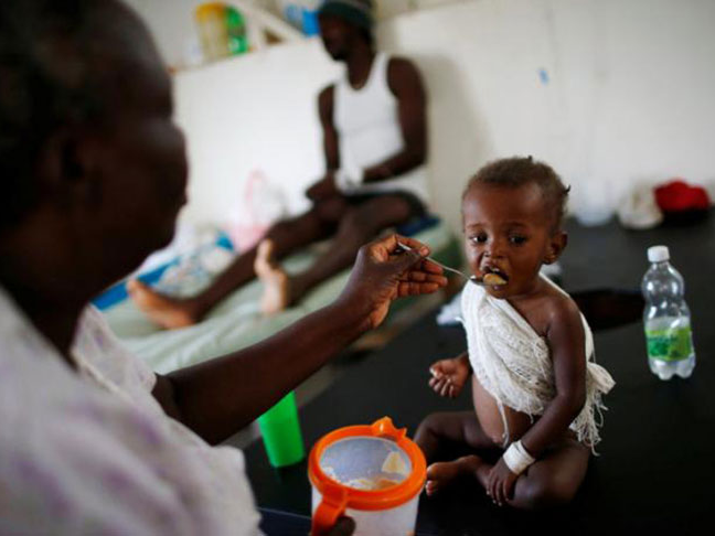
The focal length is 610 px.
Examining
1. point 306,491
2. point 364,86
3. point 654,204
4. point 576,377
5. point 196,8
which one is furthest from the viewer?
point 196,8

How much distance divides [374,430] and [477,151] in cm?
204

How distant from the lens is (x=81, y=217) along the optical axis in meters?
0.51

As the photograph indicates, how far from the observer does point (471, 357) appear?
1.01 m

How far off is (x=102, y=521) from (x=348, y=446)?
16.0 inches

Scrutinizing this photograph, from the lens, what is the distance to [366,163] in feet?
9.14

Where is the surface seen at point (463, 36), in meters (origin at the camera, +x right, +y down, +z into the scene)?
(0.44, -0.95, 2.54)

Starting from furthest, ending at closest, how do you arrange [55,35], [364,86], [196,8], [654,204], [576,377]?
[196,8]
[364,86]
[654,204]
[576,377]
[55,35]

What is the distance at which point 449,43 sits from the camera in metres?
2.58

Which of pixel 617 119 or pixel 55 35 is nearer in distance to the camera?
pixel 55 35

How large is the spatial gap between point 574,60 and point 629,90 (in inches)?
9.1

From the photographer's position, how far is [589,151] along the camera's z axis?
2406 mm

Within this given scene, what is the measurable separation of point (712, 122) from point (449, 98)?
3.26 ft

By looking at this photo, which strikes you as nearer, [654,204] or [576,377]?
[576,377]

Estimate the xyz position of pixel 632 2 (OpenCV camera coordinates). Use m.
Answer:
(0.98, -0.94, 2.20)

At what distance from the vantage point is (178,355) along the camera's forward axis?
1.84 metres

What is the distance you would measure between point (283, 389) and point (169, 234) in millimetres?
371

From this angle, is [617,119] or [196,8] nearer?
[617,119]

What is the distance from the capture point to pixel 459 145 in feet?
8.78

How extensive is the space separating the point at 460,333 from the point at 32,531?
1172 millimetres

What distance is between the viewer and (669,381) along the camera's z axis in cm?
110

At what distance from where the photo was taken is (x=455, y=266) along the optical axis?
269 cm

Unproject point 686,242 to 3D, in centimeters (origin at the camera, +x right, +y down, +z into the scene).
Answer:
(95, -7, 179)
